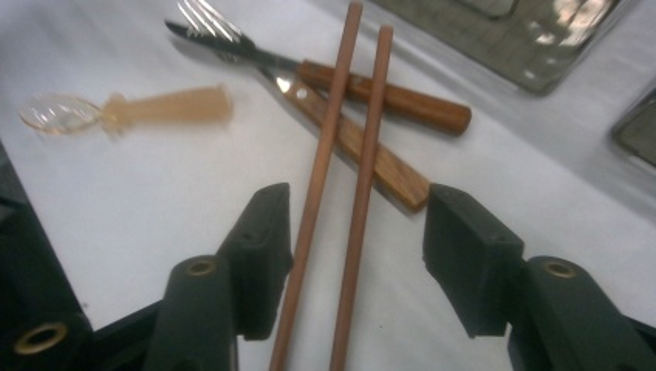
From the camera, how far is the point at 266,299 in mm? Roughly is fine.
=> I'd estimate 72 mm.
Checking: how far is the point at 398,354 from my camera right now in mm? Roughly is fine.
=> 140 mm or so.
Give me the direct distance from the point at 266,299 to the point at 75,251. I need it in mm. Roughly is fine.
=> They're about 163 mm apart.
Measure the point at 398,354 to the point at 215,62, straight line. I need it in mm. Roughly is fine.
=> 200 mm or so.
